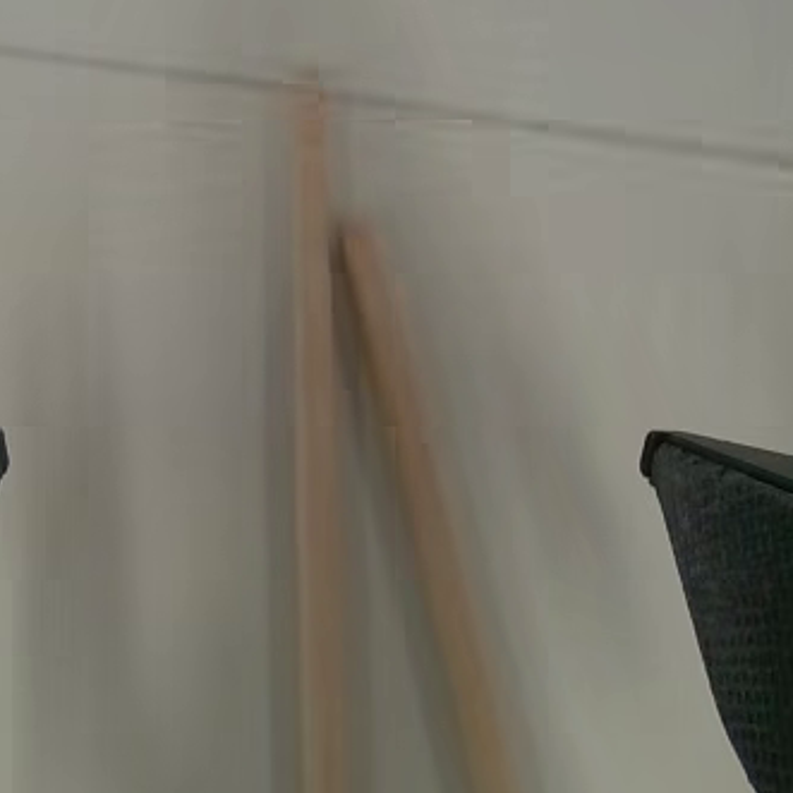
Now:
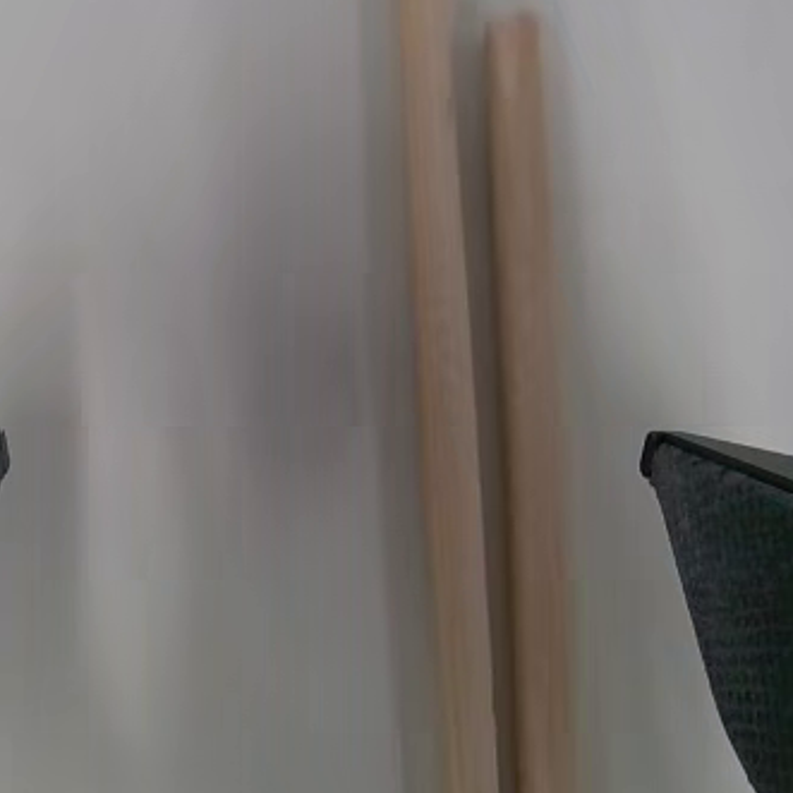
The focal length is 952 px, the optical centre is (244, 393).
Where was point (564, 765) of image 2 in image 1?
[349, 777]
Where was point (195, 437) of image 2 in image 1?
[55, 533]
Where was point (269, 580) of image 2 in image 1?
[114, 642]
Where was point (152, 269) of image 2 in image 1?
[22, 407]
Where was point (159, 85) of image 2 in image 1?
[29, 268]
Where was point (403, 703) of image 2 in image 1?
[221, 734]
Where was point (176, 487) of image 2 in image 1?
[40, 572]
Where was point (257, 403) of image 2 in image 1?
[104, 505]
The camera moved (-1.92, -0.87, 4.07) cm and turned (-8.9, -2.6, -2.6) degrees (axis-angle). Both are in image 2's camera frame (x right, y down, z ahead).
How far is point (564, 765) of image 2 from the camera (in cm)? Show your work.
Match in image 1: (349, 777)
Lens distortion: small
Without the rotation = (349, 777) rotated by (8.9, 2.6, 2.6) degrees = (373, 621)
Shift in x = 373 - 564 = -191 px
Pixels from centre = 373 - 244 = 129 px
Depth = (focal length · move right - pixels from centre · move ahead) / shift = (952 · (-1.92) - 129 · 4.07) / (-191) = (-1827.84 - 525.03) / (-191) = -2352.87 / (-191) = 12.3 cm
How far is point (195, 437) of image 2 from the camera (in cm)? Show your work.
Match in image 1: (55, 533)
Lens distortion: small
Without the rotation = (55, 533) rotated by (8.9, 2.6, 2.6) degrees = (99, 376)
Shift in x = 99 - 195 = -96 px
Pixels from centre = 99 - 244 = -145 px
Depth = (focal length · move right - pixels from centre · move ahead) / shift = (952 · (-1.92) - (-145) · 4.07) / (-96) = (-1827.84 - (-590.15)) / (-96) = -1237.69 / (-96) = 12.9 cm
